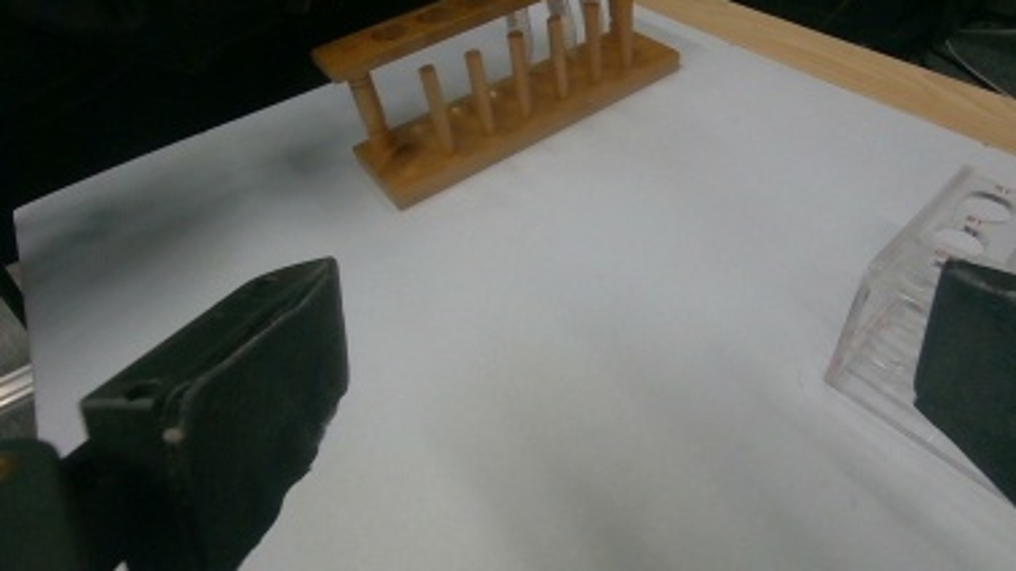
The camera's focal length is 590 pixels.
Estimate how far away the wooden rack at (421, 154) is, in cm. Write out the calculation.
True size ≈ 20.0 cm
Edges: (364, 126), (632, 19)
Size in the image = √((632 − 364)² + (126 − 19)²) = 289 px
Distance = focal length × true size ÷ size in the image = 590 × 20.0 ÷ 289 = 40.8 cm
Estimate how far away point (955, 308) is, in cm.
7.9
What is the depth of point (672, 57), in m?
0.439
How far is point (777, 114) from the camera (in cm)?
39.8
